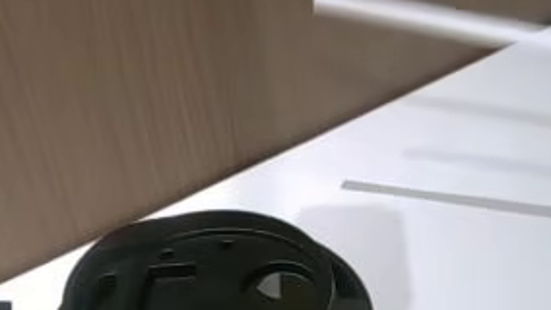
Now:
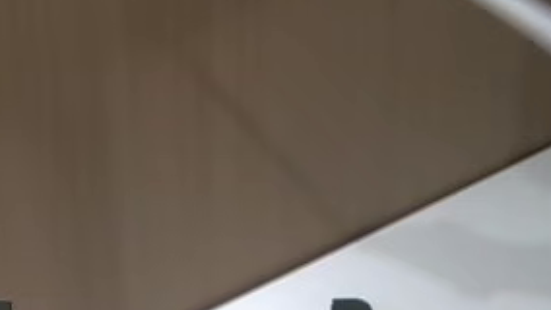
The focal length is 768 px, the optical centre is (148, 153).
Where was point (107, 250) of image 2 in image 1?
[248, 50]
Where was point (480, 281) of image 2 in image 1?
out of view
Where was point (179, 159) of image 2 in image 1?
out of view
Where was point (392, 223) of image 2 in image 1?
out of view
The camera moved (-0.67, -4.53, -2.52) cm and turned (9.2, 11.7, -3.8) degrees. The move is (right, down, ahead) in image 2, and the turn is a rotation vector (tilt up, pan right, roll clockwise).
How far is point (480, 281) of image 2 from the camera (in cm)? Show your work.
Same point in image 1: out of view, so can't triangulate
Depth ≈ 53.3 cm
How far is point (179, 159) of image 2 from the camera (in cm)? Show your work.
Same point in image 1: out of view, so can't triangulate
Depth ≈ 46.5 cm
